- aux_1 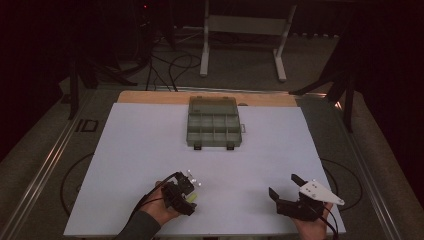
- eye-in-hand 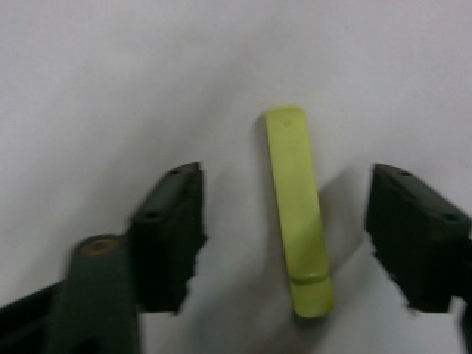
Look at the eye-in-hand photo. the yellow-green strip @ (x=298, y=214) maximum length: 0.068 metres
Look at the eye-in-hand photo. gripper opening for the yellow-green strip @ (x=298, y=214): 0.013 metres
